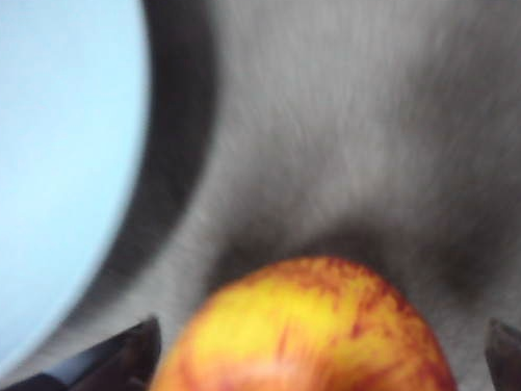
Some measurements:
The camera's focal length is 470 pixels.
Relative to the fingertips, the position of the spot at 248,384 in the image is lower.
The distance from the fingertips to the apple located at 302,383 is 4.9 cm.
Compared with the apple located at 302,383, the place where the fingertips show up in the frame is higher.
